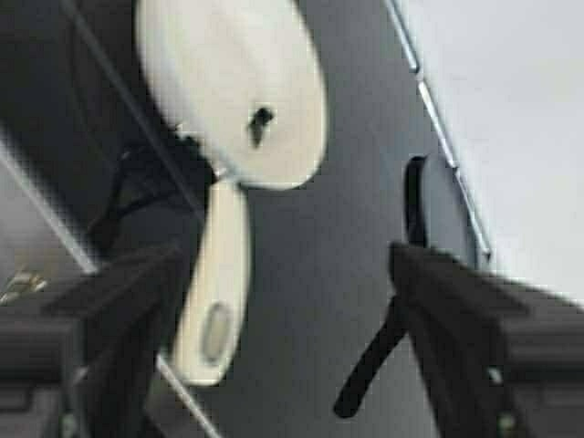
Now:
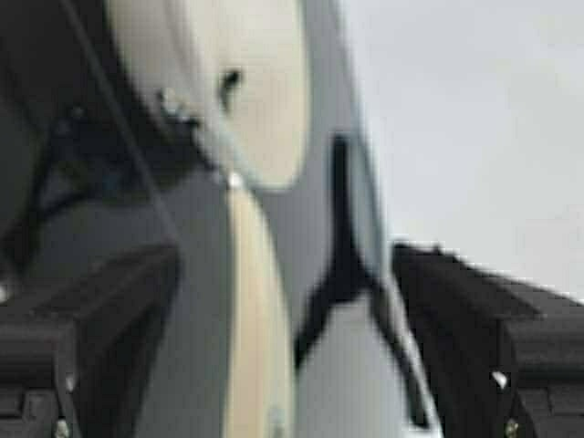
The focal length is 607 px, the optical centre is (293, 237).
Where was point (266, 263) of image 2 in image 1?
[231, 227]
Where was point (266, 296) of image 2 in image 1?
[221, 246]
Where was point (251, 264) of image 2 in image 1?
[213, 226]
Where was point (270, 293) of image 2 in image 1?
[228, 246]
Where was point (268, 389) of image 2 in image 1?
[209, 303]
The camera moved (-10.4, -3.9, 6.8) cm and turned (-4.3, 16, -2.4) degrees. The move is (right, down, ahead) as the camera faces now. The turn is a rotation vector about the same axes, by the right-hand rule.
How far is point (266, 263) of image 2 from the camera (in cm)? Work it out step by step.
In image 1: (231, 227)
Lens distortion: small
Without the rotation = (231, 227) rotated by (4.3, -16, 2.4) degrees = (51, 172)
Shift in x = 51 - 266 = -215 px
Pixels from centre = 51 - 293 = -242 px
Depth = (focal length * move right - pixels from centre * move ahead) / shift = (607 * (-10.4) - (-242) * 6.8) / (-215) = (-6312.8 - (-1645.6)) / (-215) = -4667.2 / (-215) = 21.7 cm
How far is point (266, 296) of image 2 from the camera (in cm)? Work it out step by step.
In image 1: (221, 246)
Lens distortion: small
Without the rotation = (221, 246) rotated by (4.3, -16, 2.4) degrees = (39, 192)
Shift in x = 39 - 266 = -227 px
Pixels from centre = 39 - 293 = -254 px
Depth = (focal length * move right - pixels from centre * move ahead) / shift = (607 * (-10.4) - (-254) * 6.8) / (-227) = (-6312.8 - (-1727.2)) / (-227) = -4585.6 / (-227) = 20.2 cm
